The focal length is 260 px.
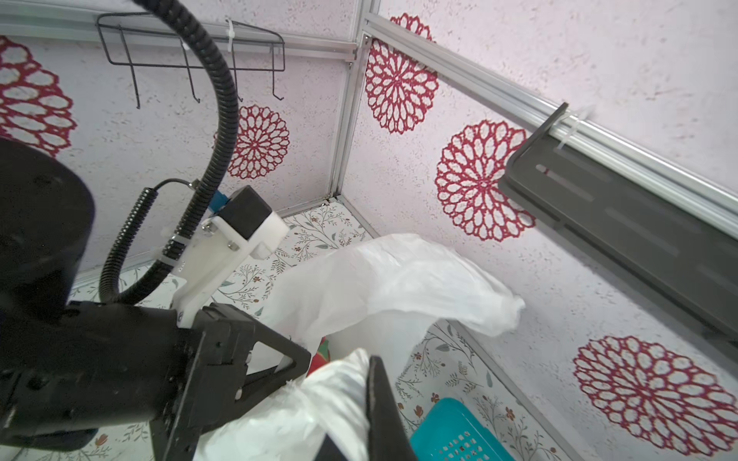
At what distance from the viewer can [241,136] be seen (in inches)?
21.90

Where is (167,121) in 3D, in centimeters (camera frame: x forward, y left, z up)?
(45.6, 35.2, 17.0)

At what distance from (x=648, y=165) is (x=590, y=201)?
6.6cm

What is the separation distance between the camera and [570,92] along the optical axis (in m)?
0.344

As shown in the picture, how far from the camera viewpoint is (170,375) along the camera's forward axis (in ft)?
0.456

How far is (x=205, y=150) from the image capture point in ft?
1.724

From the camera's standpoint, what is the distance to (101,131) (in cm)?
41.0

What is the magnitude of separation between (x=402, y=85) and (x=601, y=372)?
1.984ft

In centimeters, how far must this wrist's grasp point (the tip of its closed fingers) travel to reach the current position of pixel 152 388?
11.9

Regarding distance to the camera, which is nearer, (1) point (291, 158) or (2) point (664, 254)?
(2) point (664, 254)

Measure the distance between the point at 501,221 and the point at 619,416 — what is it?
0.345m

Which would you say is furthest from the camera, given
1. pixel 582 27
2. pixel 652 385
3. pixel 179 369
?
pixel 652 385

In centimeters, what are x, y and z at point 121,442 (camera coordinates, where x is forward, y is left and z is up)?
(33.8, 32.1, -26.8)

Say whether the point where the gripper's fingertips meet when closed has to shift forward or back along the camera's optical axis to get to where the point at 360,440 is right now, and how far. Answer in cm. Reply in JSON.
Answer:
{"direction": "back", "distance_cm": 3.4}

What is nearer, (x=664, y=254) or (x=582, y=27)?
(x=664, y=254)

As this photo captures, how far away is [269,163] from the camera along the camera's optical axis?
636 mm

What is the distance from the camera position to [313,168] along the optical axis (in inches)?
29.00

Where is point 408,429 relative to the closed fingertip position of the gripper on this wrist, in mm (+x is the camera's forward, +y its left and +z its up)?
(329, -70, -265)

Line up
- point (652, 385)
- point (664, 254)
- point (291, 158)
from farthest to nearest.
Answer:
point (291, 158), point (652, 385), point (664, 254)

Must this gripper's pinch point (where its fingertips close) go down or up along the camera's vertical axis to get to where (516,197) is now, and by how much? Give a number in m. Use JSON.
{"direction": "up", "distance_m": 0.085}

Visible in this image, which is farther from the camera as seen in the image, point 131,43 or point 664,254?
point 131,43

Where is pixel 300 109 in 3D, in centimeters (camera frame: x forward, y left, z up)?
(60.2, 15.5, 25.1)

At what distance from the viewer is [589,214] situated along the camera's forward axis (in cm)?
30.6

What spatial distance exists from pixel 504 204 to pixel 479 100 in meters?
0.174

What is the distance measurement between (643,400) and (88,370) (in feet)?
2.097

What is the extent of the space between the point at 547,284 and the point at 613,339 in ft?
0.355

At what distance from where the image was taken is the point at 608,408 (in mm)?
429
